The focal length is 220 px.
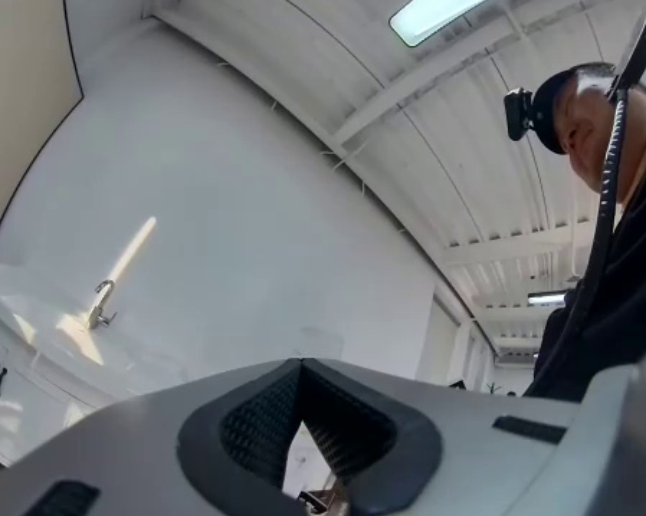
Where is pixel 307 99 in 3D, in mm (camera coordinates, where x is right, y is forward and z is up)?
(-109, 1615, 1354)

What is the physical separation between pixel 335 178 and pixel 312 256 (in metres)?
0.799

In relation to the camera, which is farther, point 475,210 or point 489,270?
point 489,270

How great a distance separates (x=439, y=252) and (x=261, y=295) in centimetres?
235.2

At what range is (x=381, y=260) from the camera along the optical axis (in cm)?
214.4

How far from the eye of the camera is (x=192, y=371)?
1014 millimetres

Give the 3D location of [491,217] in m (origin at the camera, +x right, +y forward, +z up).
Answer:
(1.775, 2.011, 0.409)

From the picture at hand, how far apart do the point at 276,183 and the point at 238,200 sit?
34.7 centimetres

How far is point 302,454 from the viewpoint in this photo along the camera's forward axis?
2.905 feet

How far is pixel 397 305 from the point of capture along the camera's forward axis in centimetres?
221.2

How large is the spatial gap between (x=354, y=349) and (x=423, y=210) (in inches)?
64.94

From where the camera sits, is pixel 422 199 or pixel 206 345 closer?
pixel 206 345

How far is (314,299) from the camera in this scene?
1587 millimetres

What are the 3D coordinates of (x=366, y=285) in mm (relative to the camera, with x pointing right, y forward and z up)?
(388, 1949, -245)

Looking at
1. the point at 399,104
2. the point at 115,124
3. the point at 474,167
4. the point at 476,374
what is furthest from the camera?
the point at 476,374

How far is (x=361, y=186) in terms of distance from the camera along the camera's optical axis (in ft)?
7.036

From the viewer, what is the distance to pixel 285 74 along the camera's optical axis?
1454 millimetres

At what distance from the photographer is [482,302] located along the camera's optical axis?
353.6cm

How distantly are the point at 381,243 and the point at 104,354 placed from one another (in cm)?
231.0

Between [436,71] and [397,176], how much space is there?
3.621 ft

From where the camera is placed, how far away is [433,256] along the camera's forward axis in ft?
8.510

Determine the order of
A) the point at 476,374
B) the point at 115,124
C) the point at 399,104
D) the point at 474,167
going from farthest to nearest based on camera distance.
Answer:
the point at 476,374 → the point at 474,167 → the point at 399,104 → the point at 115,124

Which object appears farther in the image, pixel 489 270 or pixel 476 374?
pixel 476 374
